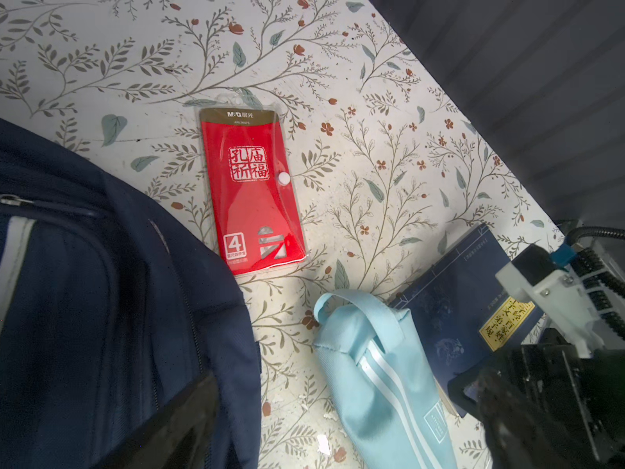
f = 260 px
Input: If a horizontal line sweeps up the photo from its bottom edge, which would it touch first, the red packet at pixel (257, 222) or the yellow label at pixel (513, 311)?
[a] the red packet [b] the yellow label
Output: b
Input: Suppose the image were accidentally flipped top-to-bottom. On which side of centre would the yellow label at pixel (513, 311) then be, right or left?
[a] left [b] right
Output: b
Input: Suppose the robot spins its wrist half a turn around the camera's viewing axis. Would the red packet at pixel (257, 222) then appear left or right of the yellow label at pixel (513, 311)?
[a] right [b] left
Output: a
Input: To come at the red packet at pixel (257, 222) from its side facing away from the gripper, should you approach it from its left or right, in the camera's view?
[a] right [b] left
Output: b
